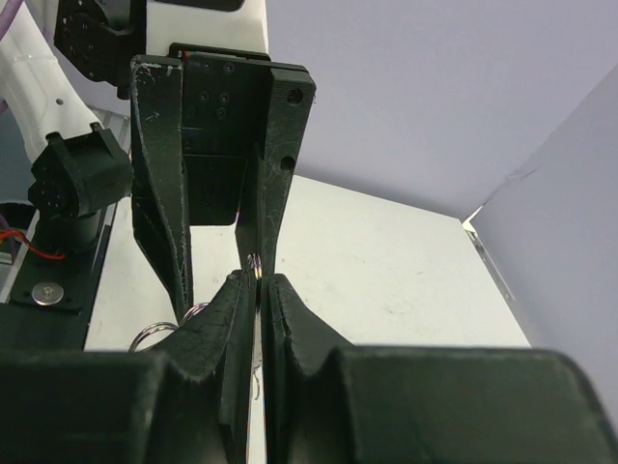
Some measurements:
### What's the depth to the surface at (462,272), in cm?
82.6 cm

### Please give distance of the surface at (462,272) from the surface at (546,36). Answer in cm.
41.6 cm

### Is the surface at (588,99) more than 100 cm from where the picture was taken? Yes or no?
no

